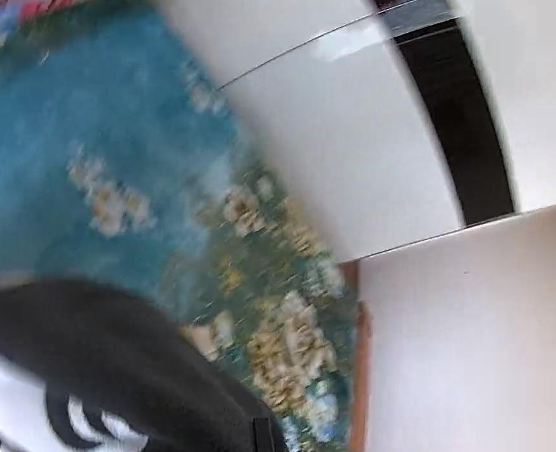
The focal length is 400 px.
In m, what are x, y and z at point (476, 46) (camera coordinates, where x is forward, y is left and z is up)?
(1.150, -0.689, 0.661)

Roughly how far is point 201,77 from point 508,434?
244.4 centimetres

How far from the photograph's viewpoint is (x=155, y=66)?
997mm

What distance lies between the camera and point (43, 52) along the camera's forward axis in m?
0.66

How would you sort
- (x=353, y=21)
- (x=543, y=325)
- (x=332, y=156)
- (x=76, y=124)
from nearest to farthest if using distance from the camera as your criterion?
(x=76, y=124) → (x=353, y=21) → (x=332, y=156) → (x=543, y=325)

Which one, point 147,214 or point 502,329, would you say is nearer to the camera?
point 147,214

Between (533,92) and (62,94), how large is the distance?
147.0cm

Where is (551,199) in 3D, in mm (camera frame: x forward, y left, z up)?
(1508, -1260, 203)

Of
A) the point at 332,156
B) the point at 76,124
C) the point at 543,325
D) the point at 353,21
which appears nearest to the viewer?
the point at 76,124

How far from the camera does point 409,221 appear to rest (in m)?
1.75

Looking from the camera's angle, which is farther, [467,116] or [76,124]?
[467,116]

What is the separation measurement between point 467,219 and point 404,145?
0.51 m

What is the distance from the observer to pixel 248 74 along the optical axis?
1.37m

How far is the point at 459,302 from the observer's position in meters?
2.54

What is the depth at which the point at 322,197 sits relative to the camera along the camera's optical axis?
67.88 inches

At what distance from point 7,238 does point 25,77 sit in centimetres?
34.1

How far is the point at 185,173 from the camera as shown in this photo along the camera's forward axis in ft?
3.12

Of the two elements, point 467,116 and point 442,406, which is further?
point 442,406

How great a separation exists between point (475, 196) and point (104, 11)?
60.76 inches

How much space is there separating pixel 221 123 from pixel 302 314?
0.66 m

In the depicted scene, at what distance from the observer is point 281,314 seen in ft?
3.66

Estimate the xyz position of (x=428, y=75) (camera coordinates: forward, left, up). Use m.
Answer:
(1.279, -0.540, 0.564)

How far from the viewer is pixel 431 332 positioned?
2.50m
